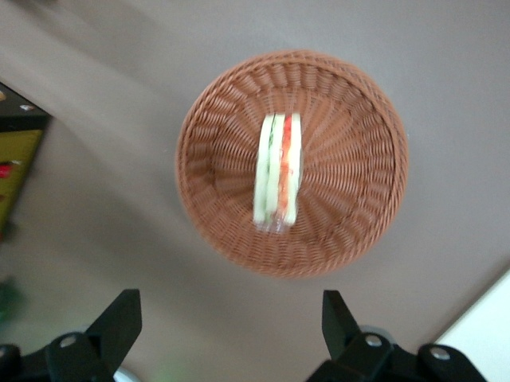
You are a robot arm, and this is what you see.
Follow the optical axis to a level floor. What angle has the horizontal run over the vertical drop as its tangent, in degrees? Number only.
16
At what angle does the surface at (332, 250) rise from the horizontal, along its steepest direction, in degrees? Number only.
52
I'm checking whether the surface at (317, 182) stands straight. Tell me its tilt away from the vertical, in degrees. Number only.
88
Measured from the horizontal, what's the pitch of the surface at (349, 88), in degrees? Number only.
65
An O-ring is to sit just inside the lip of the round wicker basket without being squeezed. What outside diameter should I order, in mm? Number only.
276
